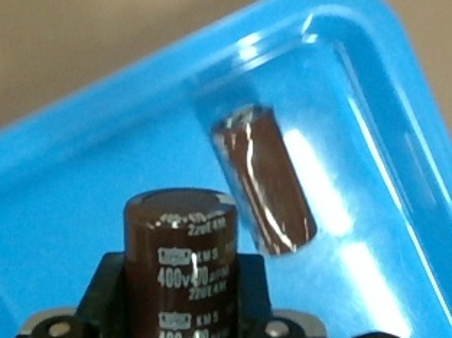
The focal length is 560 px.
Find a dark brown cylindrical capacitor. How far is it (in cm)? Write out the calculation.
Pixel: (181, 231)
Edges: (127, 293), (236, 293)
Apparent size = 236 - 127 = 109 px
Real size: about 2.7 cm
Depth = focal length * real size / apparent size = 560 * 2.7 / 109 = 13.9 cm
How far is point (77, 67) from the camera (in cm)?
25.2
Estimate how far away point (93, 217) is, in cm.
25.9
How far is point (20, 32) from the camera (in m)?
0.248
